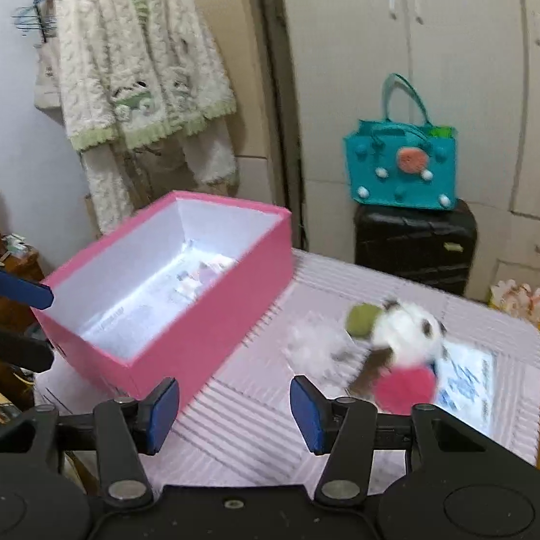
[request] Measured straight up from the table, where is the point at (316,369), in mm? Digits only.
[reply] 23
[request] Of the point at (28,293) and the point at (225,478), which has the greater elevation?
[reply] point at (28,293)
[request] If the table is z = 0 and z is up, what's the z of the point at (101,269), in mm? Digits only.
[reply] 74
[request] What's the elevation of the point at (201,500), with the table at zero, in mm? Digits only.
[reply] 241
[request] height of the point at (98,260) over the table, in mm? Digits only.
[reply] 87
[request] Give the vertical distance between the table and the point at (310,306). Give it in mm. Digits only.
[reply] 0
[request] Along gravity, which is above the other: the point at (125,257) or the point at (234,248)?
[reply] point at (125,257)
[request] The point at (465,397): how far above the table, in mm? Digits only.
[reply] 16
